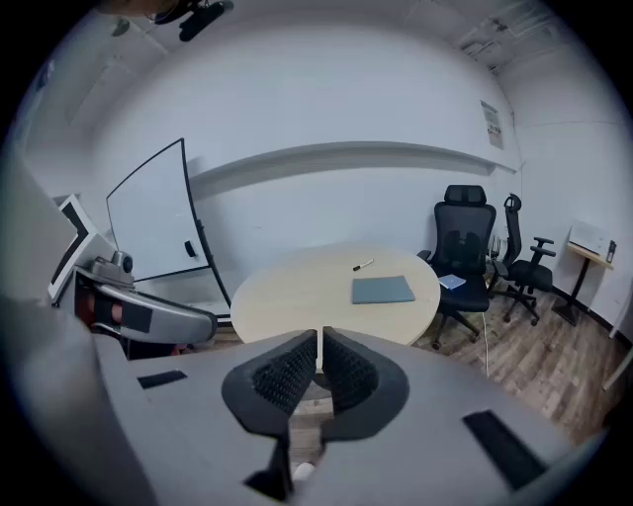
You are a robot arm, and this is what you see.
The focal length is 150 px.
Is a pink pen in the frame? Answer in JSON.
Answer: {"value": false}
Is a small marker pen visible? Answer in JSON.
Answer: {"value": true}
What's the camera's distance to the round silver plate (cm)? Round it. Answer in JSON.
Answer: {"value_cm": null}
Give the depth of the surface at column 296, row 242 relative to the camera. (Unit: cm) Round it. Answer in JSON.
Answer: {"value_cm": 129}
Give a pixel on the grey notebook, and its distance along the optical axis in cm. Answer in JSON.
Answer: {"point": [383, 290], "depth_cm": 56}
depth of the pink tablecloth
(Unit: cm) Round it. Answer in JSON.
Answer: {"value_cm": null}
